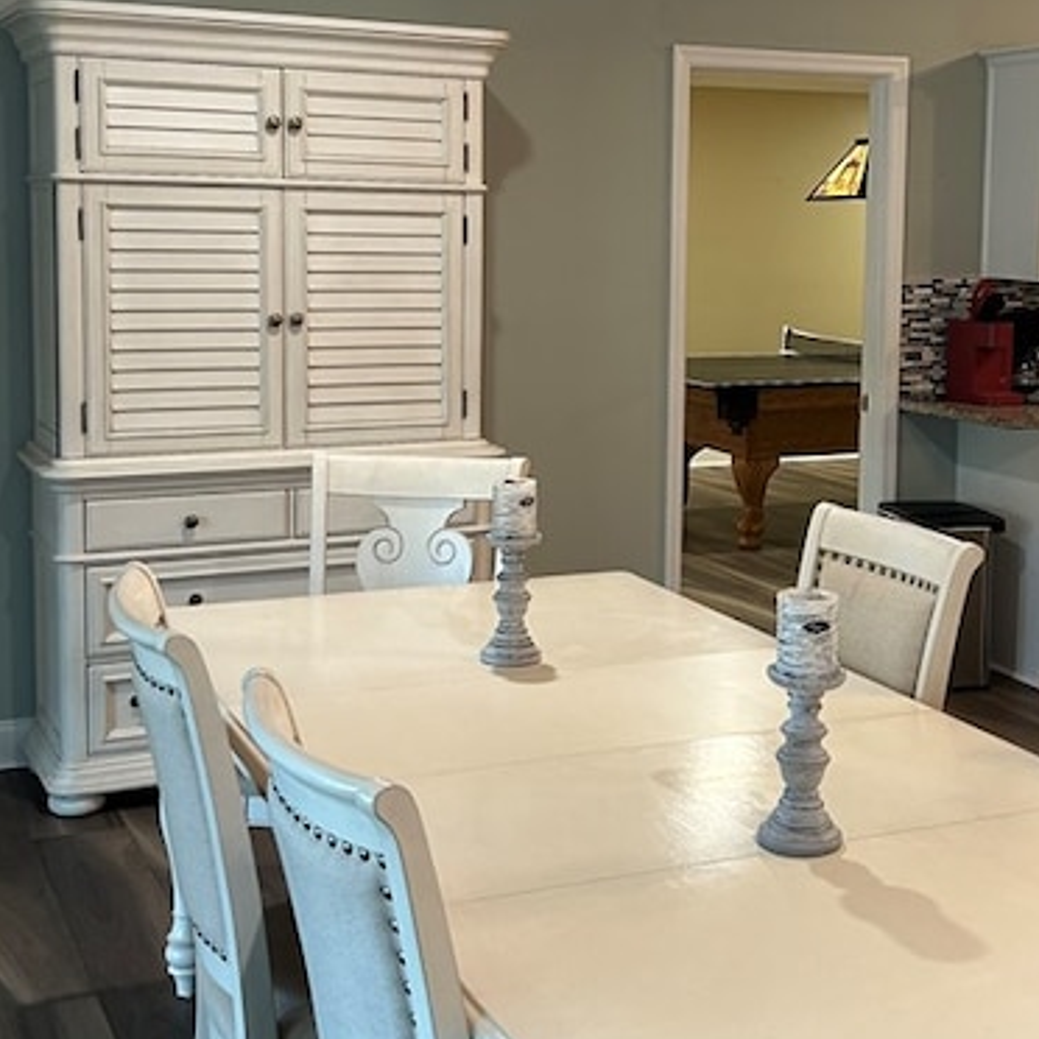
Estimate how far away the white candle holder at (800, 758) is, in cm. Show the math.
Edges: (795, 680), (799, 861)
True size: about 21.3 cm
Apparent size = sqrt((799 - 795)^2 + (861 - 680)^2) = 181 px
Focal length: about 1680 px
Distance from the camera = focal length * true size / apparent size = 1680 * 21.3 / 181 = 197.7 cm
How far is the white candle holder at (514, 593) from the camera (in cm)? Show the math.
Edges: (507, 485), (511, 674)
True size: about 31.5 cm
Apparent size = sqrt((511 - 507)^2 + (674 - 485)^2) = 189 px
Distance from the camera = focal length * true size / apparent size = 1680 * 31.5 / 189 = 280.0 cm
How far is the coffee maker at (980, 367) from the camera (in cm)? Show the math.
Edges: (980, 318), (980, 406)
True size: about 30.1 cm
Apparent size = 406 - 318 = 88 px
Distance from the camera = focal length * true size / apparent size = 1680 * 30.1 / 88 = 574.6 cm
